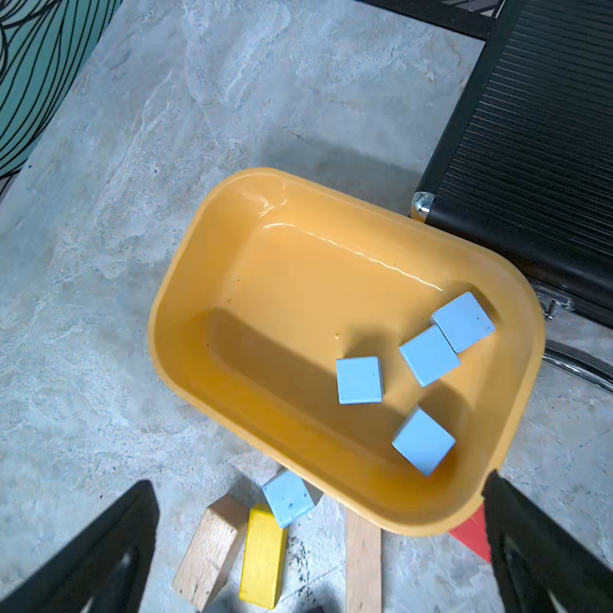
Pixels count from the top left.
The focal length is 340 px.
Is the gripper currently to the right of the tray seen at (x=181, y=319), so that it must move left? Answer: yes
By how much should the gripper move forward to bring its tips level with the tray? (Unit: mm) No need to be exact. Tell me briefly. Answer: Around 177 millimeters forward.
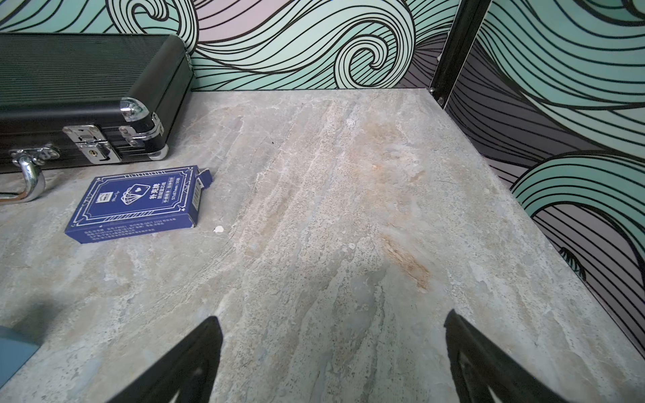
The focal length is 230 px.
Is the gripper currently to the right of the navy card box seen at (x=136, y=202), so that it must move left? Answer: yes
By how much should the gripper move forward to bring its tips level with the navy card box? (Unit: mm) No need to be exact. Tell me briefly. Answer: Around 113 millimeters forward.
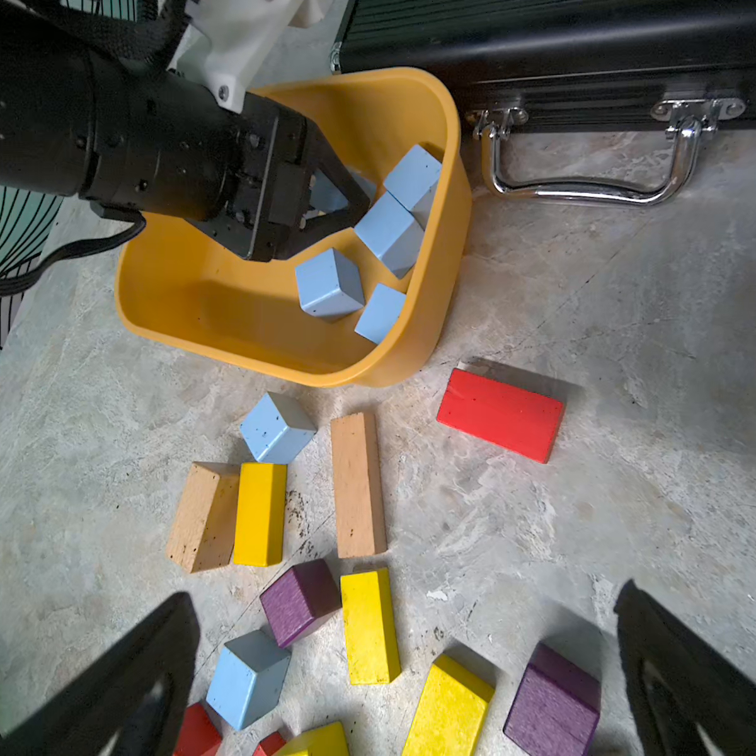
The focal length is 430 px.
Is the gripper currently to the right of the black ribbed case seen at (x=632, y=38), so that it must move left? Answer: no
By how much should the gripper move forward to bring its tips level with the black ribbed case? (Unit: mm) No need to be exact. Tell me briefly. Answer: Around 161 millimeters forward.
